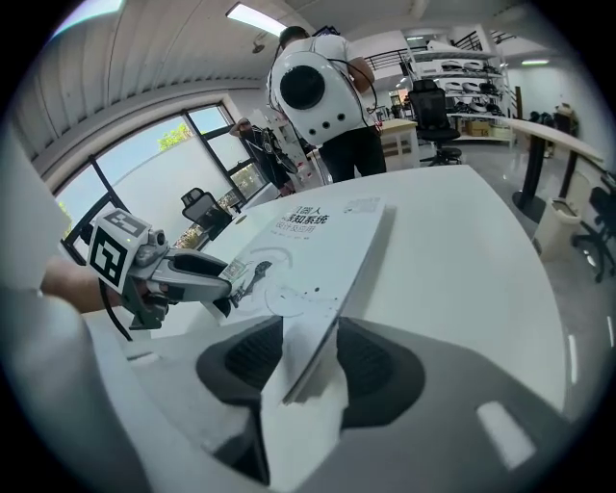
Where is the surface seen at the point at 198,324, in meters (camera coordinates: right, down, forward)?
(-0.211, 0.151, 0.213)

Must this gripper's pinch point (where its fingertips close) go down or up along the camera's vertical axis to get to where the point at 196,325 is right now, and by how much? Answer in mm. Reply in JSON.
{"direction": "down", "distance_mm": 102}

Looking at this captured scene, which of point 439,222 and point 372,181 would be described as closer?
point 439,222

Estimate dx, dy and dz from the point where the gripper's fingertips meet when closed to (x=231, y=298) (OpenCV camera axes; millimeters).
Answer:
(-97, 18, 65)

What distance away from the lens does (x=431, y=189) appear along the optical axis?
206 millimetres

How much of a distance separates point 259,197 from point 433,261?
288.8cm

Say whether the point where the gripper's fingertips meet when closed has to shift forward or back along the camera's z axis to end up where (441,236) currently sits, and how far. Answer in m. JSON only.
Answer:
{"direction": "forward", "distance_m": 0.036}

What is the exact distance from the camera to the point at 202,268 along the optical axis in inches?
7.71

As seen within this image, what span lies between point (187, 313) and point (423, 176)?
0.600 metres

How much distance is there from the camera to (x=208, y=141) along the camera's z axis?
1908 mm

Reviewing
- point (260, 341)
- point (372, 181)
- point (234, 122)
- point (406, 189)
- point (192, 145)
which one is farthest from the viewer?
point (234, 122)

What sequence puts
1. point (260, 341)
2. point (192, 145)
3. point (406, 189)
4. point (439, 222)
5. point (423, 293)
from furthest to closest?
point (192, 145)
point (406, 189)
point (439, 222)
point (423, 293)
point (260, 341)

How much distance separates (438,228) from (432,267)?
0.208ft

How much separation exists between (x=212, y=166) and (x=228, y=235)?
248.2 cm

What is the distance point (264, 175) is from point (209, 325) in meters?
3.409

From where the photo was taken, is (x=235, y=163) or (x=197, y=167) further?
(x=235, y=163)

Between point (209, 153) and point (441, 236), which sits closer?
point (441, 236)

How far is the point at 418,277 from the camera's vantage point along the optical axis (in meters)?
0.125

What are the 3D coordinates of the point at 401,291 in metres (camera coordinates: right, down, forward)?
(0.090, 0.045, 0.124)

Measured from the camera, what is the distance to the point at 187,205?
1425mm

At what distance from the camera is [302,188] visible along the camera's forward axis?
2930mm

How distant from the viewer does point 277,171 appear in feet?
7.014

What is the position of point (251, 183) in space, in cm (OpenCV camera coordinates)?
(-122.5, -129.3, 278.9)

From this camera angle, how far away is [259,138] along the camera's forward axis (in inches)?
70.27

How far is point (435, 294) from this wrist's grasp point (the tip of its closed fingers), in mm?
126

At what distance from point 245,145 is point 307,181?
1.556 meters

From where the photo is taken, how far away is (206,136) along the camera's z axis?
1856mm
